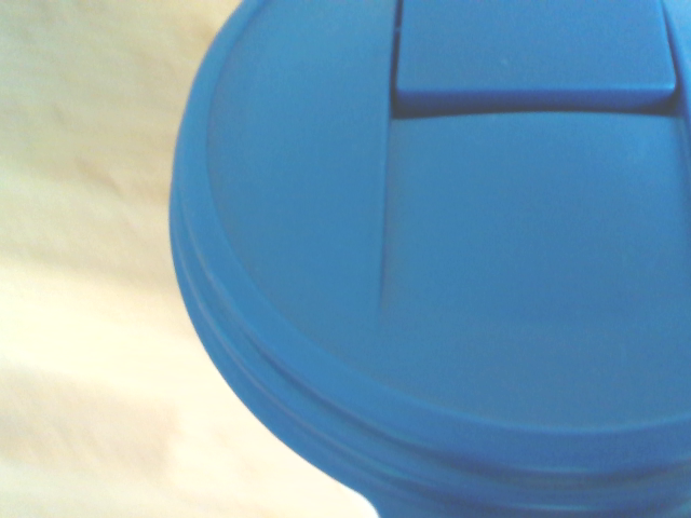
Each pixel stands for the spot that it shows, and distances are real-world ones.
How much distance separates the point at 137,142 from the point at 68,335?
127mm

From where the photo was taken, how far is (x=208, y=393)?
1.205ft

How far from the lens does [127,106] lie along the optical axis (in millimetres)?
426

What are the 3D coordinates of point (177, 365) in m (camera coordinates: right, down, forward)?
(-0.096, 0.064, 0.371)

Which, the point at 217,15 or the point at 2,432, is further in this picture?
the point at 217,15

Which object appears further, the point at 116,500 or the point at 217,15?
the point at 217,15

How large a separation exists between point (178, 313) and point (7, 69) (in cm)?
20.4

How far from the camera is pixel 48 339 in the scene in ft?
1.217

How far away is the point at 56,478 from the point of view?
348mm

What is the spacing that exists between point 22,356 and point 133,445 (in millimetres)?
81

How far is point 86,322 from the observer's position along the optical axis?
37.6cm

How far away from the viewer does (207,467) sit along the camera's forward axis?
1.164ft

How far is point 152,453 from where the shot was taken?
1.164 ft

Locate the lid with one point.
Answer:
(464, 248)

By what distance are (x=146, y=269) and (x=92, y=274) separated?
30 mm

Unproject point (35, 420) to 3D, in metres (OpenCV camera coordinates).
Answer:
(-0.168, 0.090, 0.356)

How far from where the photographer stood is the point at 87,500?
0.345m
